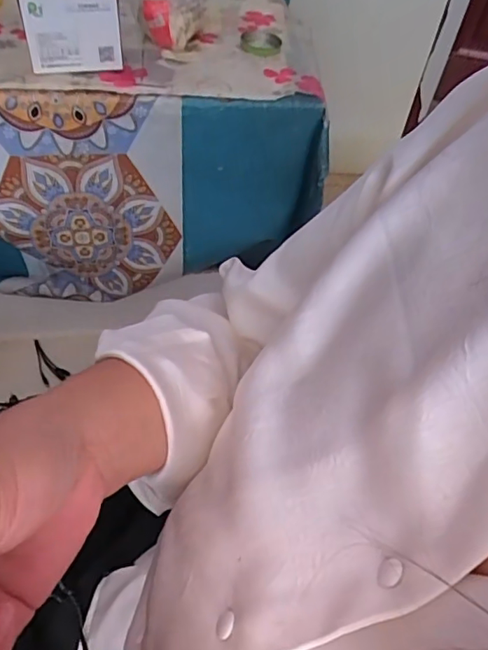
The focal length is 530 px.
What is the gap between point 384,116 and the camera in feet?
4.718

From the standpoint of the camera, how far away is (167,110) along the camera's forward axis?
0.700 metres

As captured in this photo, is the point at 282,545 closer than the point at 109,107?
Yes

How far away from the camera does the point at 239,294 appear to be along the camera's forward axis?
34.9 centimetres

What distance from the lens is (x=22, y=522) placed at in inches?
7.20

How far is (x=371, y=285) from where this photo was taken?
0.818 feet

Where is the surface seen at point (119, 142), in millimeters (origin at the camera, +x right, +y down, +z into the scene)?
(-176, -257, 728)

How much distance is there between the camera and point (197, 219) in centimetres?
83.5

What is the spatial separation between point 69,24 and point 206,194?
28.7 cm

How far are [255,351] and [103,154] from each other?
51.4cm

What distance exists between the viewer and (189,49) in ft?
2.562

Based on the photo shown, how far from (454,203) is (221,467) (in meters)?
0.164

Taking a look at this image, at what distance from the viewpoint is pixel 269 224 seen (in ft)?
2.862

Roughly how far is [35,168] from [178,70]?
0.247 metres

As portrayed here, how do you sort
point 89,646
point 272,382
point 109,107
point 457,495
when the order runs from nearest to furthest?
point 457,495 → point 272,382 → point 89,646 → point 109,107

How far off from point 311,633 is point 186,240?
0.724 m

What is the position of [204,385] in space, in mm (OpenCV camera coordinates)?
(-23, 35, 304)

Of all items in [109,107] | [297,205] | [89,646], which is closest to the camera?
[89,646]

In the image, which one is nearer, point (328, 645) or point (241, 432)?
point (328, 645)

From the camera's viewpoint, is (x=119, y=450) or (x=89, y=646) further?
(x=89, y=646)

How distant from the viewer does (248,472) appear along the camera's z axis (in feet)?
0.796

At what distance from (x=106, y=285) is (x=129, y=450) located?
0.684m

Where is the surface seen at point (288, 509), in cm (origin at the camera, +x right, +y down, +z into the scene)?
(1.9, 7.9, 22.7)
